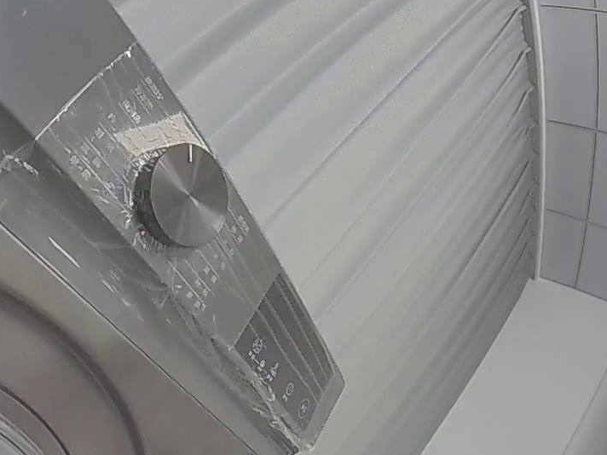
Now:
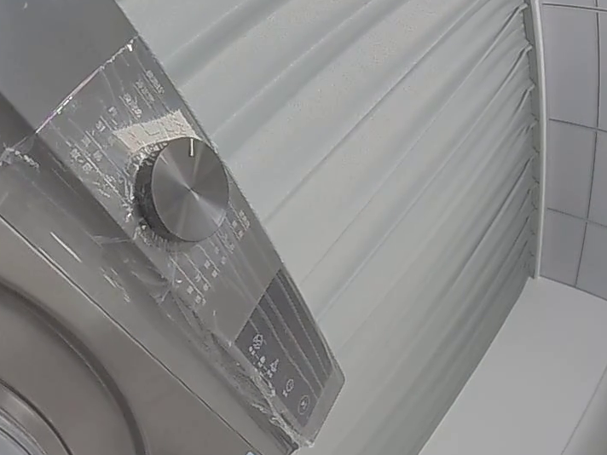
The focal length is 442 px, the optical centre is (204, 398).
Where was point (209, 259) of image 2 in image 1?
[208, 265]
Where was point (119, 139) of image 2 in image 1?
[118, 145]
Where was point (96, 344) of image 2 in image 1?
[96, 350]
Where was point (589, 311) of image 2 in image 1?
[589, 312]
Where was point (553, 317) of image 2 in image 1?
[553, 318]
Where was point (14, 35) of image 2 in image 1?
[12, 41]
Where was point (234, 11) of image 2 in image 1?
[233, 14]
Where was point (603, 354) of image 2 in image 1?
[603, 355]
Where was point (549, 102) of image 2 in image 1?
[548, 104]
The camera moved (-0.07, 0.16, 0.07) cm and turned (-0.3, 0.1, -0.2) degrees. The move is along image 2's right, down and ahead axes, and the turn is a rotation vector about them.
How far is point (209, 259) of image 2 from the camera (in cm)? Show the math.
In image 1: (208, 265)
Lens distortion: small
Corrected for the turn = (208, 265) rotated by (0.3, -0.1, 0.2) degrees = (208, 262)
Shift in y = 262 - 259 = 3 px, too small to triangulate
Depth by eye: about 27.9 cm
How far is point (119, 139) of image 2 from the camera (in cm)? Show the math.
In image 1: (118, 145)
Lens distortion: too large to triangulate
Depth by eye: about 20.9 cm
